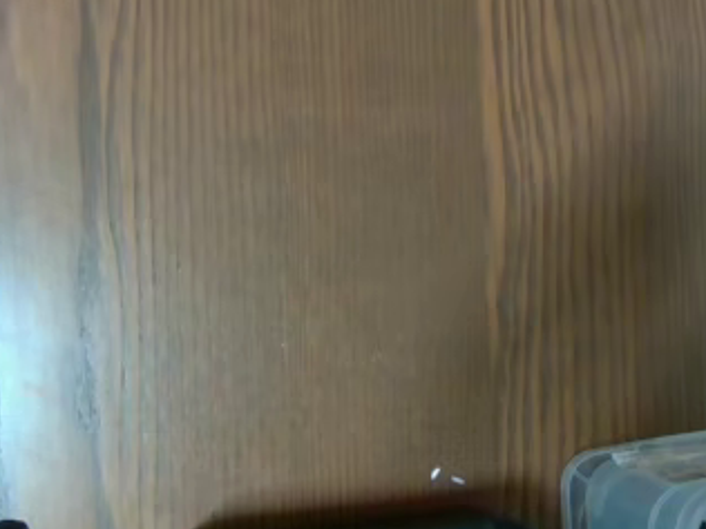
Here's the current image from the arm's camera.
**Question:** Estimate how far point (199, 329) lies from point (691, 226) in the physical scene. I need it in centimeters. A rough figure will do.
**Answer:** 27 centimetres

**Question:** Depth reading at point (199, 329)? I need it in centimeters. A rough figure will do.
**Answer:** 34 centimetres

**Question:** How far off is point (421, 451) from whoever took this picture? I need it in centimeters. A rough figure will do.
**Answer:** 36 centimetres

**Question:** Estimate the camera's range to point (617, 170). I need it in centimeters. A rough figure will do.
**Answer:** 39 centimetres

